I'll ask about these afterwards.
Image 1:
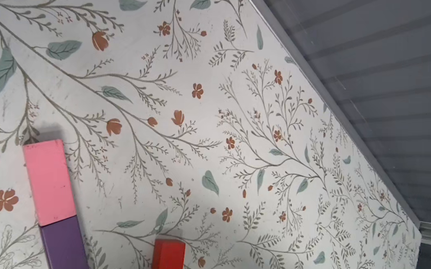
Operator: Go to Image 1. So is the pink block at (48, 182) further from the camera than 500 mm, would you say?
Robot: No.
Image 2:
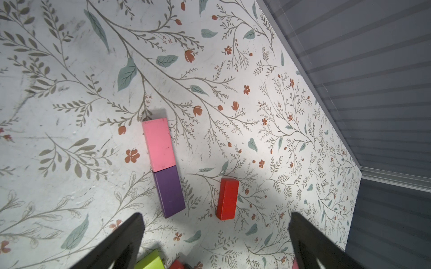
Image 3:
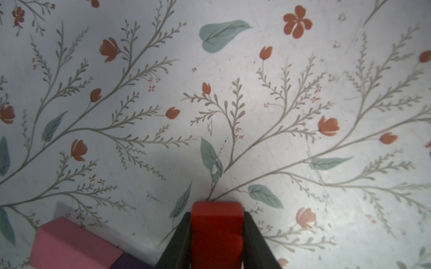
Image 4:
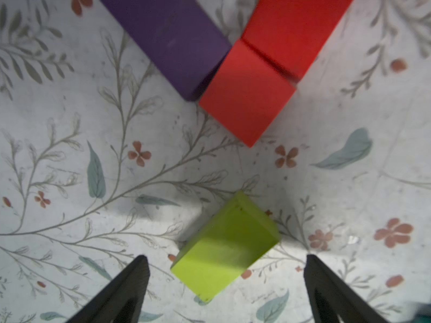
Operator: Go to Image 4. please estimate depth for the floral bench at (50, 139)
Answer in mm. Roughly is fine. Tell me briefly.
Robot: It's 118 mm away.
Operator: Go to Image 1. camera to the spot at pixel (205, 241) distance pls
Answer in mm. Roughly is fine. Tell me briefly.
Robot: 310 mm or so.
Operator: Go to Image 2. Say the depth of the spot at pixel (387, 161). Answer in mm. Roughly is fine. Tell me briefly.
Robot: It's roughly 572 mm from the lens.
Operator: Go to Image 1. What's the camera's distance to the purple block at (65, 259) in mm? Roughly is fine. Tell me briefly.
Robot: Looks like 194 mm.
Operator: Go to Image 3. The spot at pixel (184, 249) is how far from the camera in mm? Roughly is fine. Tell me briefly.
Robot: It's 71 mm away.
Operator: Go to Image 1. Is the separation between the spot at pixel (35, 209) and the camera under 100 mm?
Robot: No.
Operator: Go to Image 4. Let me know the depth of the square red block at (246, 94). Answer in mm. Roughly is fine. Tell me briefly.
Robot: 73 mm or so.
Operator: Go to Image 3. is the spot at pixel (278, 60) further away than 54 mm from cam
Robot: Yes.
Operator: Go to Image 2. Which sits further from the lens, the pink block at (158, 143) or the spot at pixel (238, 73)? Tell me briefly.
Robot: Probably the spot at pixel (238, 73).
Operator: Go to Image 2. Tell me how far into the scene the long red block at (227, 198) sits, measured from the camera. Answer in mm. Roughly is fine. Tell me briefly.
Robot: Maybe 246 mm.
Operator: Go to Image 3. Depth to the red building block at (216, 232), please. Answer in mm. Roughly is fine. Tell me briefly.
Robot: 82 mm, roughly.
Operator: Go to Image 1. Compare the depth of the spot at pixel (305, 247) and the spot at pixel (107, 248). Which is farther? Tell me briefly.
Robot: It would be the spot at pixel (305, 247).
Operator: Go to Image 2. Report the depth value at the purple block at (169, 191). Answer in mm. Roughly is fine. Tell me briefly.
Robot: I'd say 194 mm.
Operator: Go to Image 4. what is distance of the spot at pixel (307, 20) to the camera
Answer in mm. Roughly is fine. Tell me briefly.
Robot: Estimated at 63 mm.
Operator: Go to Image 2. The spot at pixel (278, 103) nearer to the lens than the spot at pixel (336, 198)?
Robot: Yes.
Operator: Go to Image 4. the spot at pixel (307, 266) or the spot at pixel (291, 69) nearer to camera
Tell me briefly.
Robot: The spot at pixel (291, 69) is the nearer one.
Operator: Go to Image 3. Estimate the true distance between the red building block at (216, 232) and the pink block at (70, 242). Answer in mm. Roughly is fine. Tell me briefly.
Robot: 105 mm or so.
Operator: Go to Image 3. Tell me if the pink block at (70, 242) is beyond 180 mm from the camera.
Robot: No.
